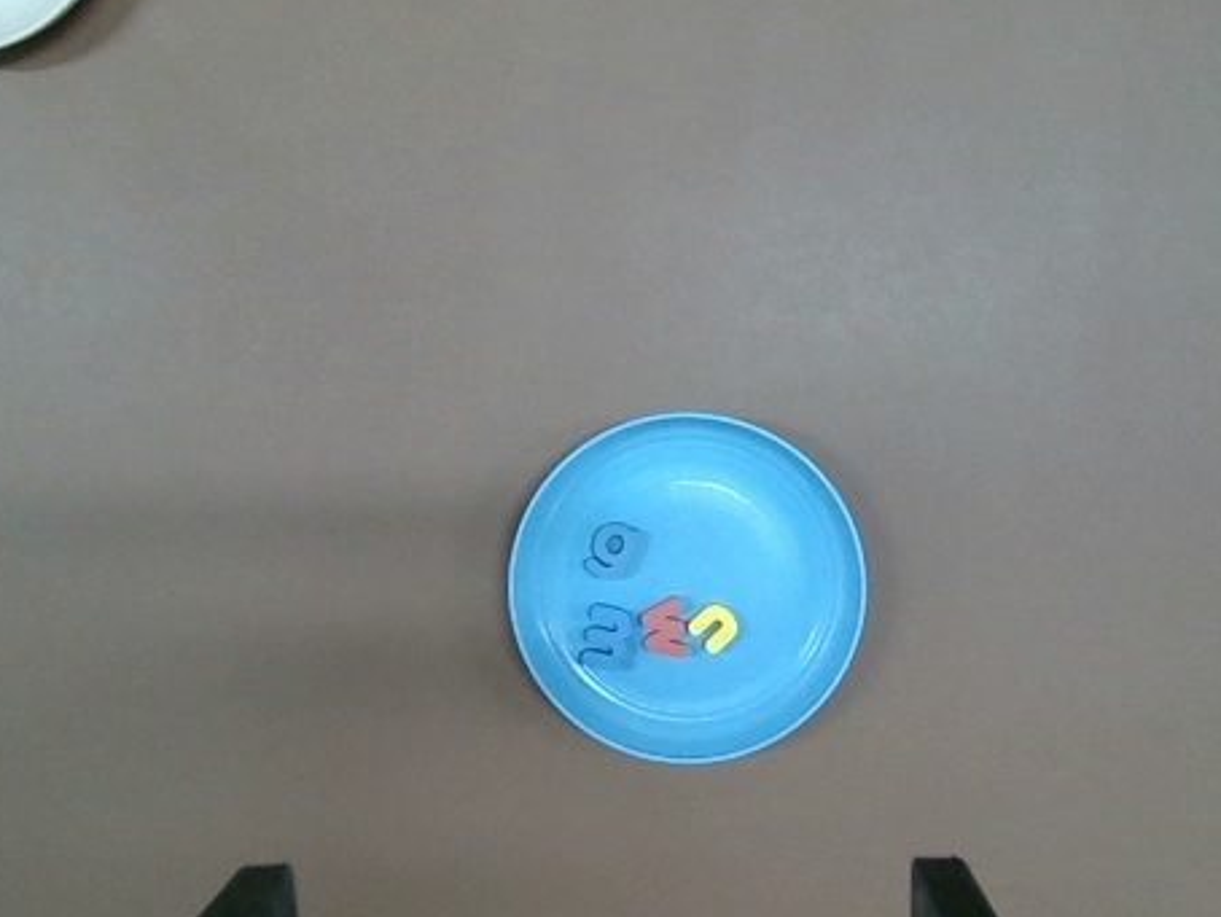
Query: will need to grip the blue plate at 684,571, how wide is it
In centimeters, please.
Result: Looks like 19.6 centimeters.
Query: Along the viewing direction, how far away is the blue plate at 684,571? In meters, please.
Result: The camera is 0.589 meters from the blue plate at 684,571.
